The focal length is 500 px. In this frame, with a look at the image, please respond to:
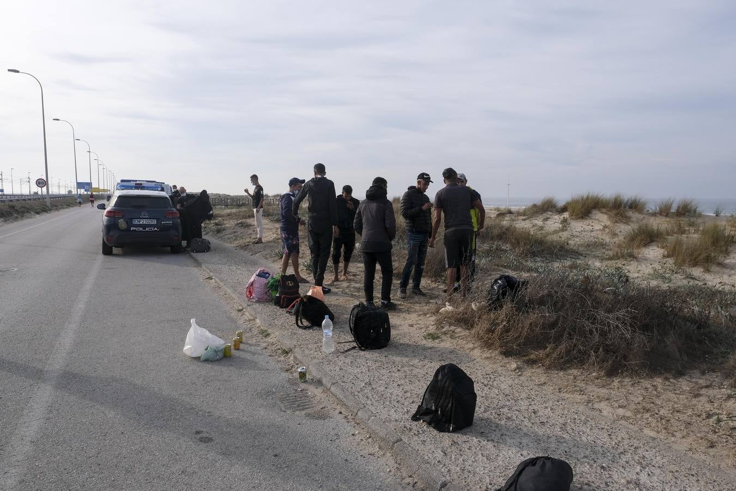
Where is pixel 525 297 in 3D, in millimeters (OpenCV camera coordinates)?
(1792, 593, 5699)

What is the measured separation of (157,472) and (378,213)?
4.80 metres

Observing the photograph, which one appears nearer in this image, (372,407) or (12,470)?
(12,470)

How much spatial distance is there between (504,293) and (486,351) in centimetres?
86

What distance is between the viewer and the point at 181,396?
4398 millimetres

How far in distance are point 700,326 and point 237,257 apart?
10.6 metres

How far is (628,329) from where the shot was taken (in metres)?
4.93

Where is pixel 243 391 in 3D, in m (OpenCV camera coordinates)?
(-1.13, 1.33, 4.56)

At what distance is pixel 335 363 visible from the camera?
5.12 m

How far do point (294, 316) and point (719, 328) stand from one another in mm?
5095

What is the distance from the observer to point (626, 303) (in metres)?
5.51

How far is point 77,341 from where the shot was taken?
5.84 metres

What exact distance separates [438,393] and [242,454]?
1.48 meters

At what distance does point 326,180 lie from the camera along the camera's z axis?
8.21 meters

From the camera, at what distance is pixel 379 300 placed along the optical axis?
25.8ft

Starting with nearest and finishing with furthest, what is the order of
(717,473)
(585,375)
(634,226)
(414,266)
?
(717,473), (585,375), (414,266), (634,226)

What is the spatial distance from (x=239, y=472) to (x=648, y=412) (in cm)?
317

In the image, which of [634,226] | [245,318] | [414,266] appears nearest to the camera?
[245,318]

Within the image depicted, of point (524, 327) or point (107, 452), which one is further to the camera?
point (524, 327)

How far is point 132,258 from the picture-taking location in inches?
507

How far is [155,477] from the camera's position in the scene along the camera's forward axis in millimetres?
3143

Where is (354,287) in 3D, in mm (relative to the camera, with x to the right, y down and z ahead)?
(-252, 756, 9070)

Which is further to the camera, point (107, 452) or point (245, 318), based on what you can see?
point (245, 318)
